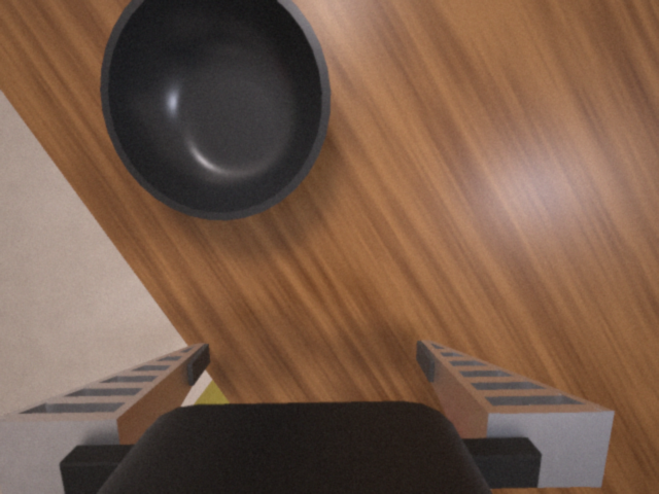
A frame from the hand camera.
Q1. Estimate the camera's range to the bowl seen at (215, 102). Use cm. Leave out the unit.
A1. 12.0

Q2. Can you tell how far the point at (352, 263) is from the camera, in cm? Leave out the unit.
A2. 13.1

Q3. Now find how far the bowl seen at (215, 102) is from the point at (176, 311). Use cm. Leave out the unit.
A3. 10.1

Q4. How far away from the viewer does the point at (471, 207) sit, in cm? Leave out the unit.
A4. 12.3

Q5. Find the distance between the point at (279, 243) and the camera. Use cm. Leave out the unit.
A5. 13.2

